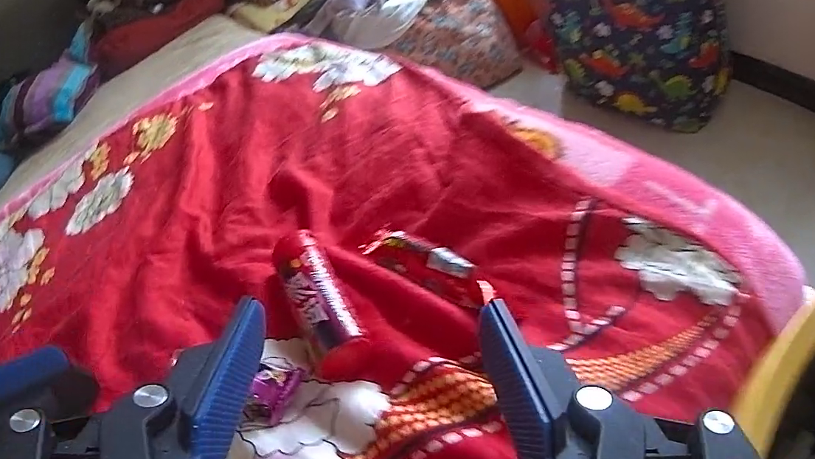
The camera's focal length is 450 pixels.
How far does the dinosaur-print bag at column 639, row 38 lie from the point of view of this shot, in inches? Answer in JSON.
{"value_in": 34.1}

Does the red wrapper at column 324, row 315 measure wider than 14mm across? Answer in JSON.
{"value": true}

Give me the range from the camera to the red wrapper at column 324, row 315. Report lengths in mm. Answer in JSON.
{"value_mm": 222}

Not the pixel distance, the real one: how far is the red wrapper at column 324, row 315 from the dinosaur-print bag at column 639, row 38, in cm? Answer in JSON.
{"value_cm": 99.9}

